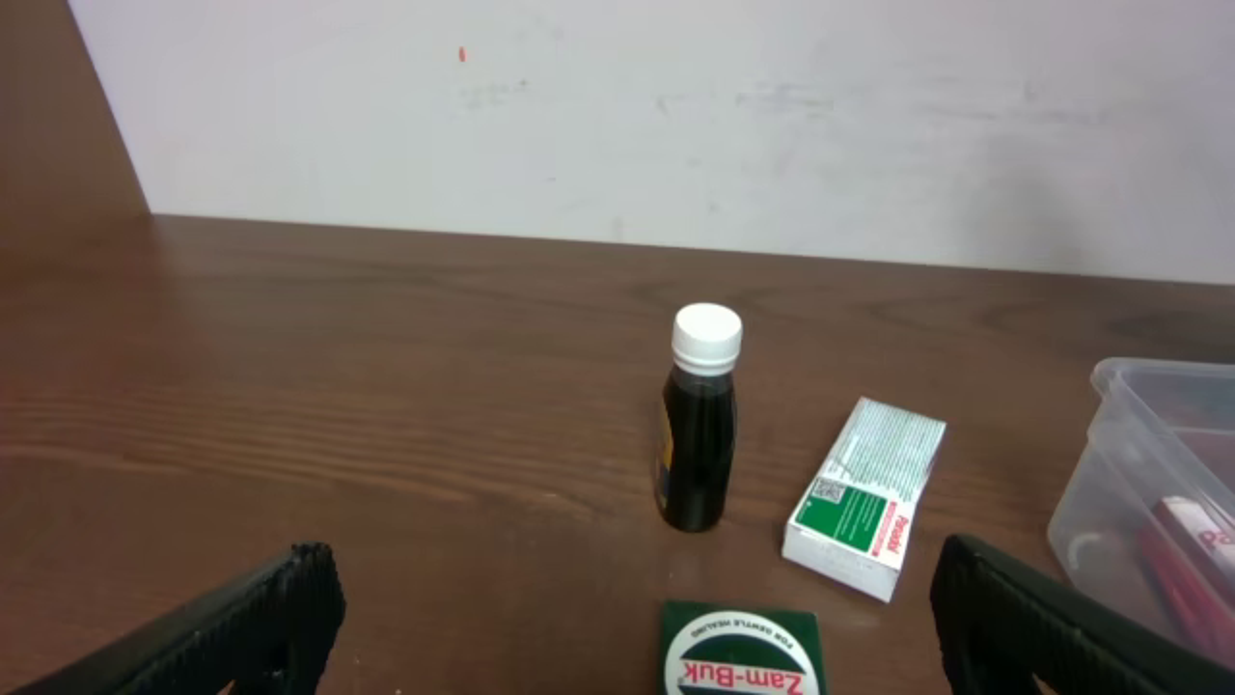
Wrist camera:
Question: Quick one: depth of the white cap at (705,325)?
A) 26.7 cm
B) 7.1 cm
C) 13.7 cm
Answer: A

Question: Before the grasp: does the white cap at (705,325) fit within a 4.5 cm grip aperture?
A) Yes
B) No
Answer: A

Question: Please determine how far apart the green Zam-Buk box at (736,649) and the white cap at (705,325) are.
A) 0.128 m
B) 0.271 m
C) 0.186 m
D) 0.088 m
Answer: A

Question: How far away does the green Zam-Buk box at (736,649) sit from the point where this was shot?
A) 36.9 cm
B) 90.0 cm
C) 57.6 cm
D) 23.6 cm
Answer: D

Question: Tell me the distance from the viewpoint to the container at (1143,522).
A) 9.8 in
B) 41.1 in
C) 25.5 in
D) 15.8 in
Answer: A

